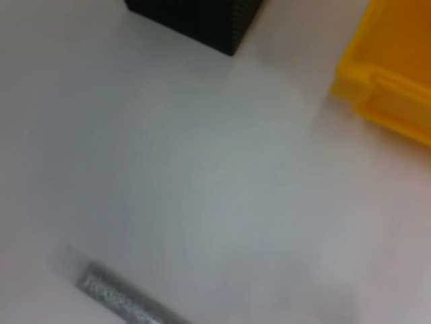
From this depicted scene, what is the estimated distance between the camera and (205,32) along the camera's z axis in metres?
0.229

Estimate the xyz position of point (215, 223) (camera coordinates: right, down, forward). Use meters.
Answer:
(-0.002, 0.033, 0.223)

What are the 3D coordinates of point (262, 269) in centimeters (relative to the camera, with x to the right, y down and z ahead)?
(2.3, 5.6, 21.7)

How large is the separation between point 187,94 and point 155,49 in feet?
0.116

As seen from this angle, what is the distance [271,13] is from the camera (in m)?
0.250

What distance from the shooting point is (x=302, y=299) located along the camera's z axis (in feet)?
0.700

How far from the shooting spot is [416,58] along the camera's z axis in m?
0.238

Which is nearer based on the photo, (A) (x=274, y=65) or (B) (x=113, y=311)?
(B) (x=113, y=311)

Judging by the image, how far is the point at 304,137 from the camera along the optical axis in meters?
0.232

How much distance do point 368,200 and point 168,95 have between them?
12.7 cm

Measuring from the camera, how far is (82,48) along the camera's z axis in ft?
0.816

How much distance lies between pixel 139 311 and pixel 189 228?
0.162 feet

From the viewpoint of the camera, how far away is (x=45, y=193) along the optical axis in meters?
0.229

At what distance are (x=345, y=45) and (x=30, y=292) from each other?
22.4 cm

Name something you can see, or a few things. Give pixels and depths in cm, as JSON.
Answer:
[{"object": "knife", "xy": [122, 297], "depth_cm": 21.5}]

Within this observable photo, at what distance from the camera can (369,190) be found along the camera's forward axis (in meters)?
0.225

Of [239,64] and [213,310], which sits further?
[239,64]

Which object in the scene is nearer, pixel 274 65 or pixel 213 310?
pixel 213 310
